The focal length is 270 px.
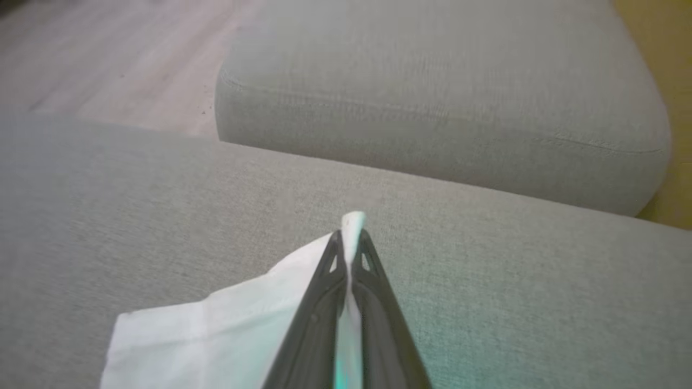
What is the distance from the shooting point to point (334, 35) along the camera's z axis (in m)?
0.309

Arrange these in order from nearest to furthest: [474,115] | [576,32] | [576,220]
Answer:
[576,220]
[474,115]
[576,32]

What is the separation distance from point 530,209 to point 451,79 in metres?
0.167

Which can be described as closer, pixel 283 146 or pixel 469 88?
pixel 469 88

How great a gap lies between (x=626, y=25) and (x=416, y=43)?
0.305m

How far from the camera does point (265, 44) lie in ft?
1.057

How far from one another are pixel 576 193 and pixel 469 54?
0.606 ft

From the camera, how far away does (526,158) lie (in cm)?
26.7

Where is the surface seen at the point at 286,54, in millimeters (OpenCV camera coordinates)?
(-70, -187, 306)

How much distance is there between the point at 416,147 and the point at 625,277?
0.198m

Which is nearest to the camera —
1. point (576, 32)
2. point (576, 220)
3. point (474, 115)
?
point (576, 220)

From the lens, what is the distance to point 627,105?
25.4cm

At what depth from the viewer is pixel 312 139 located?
30.9 cm

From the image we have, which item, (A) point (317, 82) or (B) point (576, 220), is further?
(A) point (317, 82)

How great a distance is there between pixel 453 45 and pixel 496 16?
0.080 meters

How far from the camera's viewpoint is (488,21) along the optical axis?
30.1 cm

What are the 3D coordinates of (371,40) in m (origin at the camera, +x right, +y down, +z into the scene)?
(0.028, -0.199, 0.299)

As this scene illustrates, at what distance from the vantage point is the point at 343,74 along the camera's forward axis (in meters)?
0.288

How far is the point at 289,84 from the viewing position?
29.5 centimetres

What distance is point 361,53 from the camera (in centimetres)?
29.3

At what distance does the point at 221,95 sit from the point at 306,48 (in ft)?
0.391

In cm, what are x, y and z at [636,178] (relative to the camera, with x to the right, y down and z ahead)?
(29.6, -3.8, 25.8)

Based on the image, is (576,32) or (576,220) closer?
(576,220)
